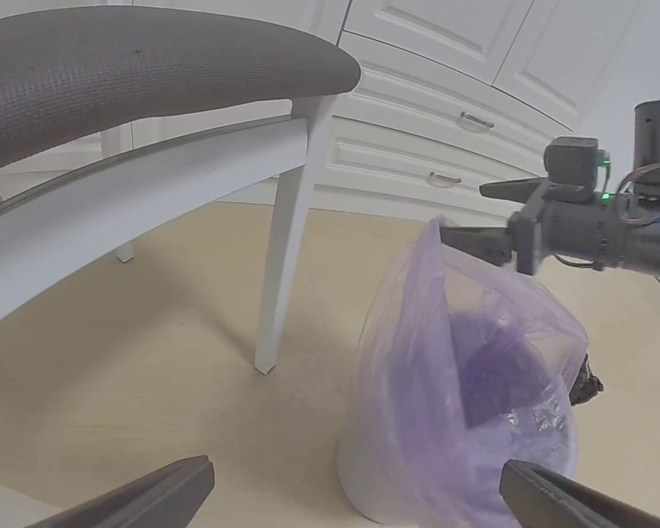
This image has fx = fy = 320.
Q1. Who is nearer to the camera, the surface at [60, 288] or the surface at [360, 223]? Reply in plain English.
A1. Pretty sure it's the surface at [60, 288].

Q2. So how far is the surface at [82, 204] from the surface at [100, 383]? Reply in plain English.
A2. Looks like 42 centimeters.

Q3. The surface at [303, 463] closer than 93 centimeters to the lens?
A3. yep

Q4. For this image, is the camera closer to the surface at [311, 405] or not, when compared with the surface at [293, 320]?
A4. yep

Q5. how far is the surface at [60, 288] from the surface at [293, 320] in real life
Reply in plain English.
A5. Straight line: 45 centimeters.

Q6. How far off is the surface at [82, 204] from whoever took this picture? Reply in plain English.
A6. Roughly 11 centimeters from the viewpoint.

